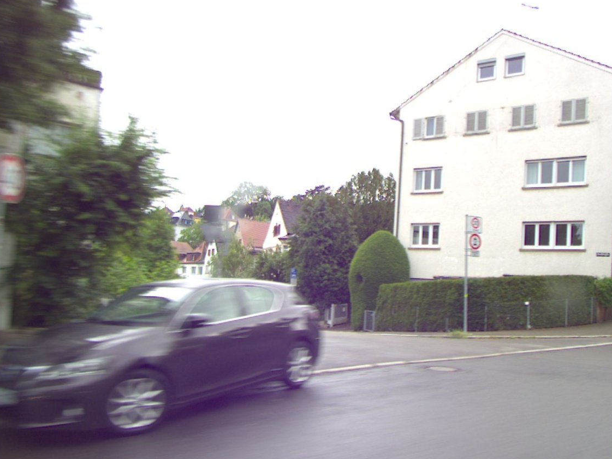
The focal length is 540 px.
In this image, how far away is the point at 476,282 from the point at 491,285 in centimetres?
57

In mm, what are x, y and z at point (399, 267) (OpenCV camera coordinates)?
(4984, 1951, 28526)

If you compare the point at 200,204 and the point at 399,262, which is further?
the point at 399,262

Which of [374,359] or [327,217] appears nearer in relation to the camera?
[374,359]

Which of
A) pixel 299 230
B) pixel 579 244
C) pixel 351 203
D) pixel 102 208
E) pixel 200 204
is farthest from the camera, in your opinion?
pixel 351 203

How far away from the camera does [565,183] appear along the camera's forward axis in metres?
25.7

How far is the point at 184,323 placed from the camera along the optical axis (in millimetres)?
5478

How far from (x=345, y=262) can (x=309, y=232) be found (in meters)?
2.93

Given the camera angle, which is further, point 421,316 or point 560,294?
point 421,316

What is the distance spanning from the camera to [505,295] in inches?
821

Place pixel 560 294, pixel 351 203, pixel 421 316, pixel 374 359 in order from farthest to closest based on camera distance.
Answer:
pixel 351 203 → pixel 421 316 → pixel 560 294 → pixel 374 359

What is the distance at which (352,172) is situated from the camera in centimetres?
4480

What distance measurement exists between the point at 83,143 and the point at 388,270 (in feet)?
64.1

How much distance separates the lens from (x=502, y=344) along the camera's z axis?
38.1 feet

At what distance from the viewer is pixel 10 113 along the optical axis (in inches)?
274

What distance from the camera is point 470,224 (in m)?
20.0

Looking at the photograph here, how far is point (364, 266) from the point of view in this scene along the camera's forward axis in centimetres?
2824

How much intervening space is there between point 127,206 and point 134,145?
180 cm

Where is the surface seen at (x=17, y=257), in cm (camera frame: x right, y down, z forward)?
(-526, 50, 985)

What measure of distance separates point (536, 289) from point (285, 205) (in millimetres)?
43142

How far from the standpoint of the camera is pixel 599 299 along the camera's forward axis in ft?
72.3

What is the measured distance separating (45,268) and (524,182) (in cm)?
2309

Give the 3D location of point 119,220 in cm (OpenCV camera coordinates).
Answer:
(-388, -16, 1131)
